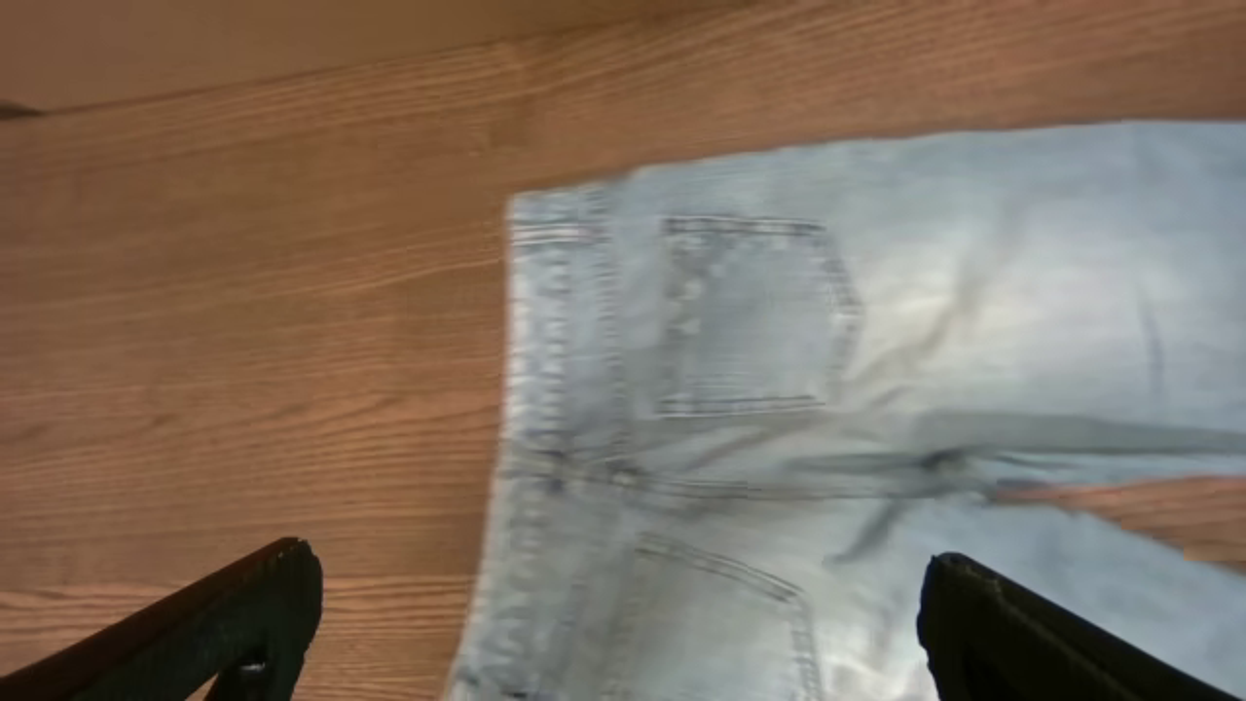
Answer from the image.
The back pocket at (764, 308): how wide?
approx. 4.8 in
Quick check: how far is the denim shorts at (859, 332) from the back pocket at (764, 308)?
approx. 2.4 in
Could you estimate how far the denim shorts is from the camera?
approx. 15.9 in
